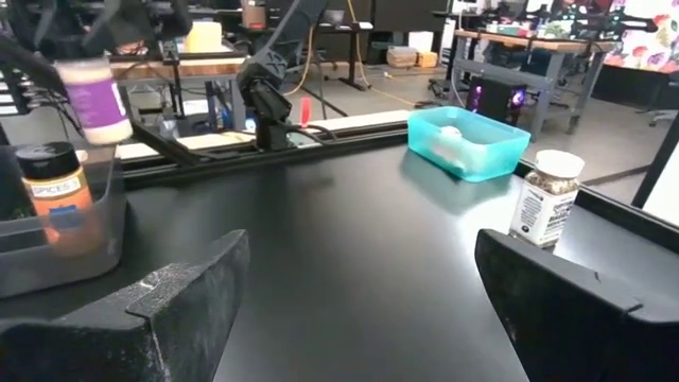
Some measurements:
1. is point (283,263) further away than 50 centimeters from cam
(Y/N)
N
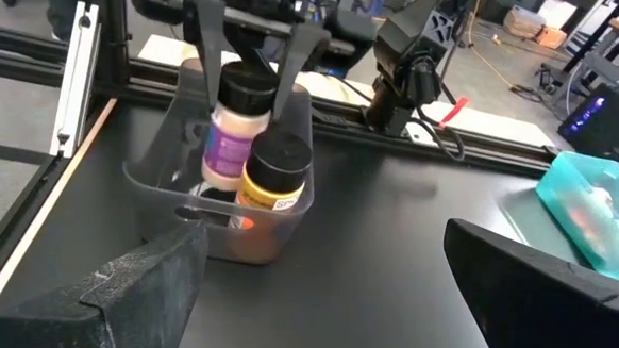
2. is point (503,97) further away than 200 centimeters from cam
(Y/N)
Y
